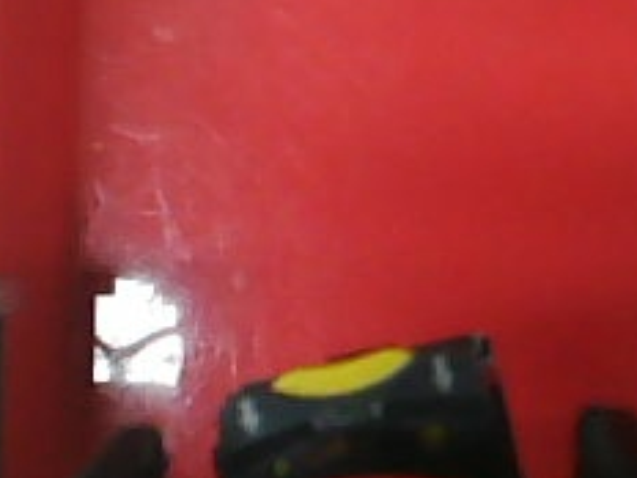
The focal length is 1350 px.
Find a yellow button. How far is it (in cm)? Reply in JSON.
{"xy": [355, 374], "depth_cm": 10.2}
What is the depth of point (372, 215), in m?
0.248
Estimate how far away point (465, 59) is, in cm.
25.4
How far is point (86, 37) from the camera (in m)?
0.242
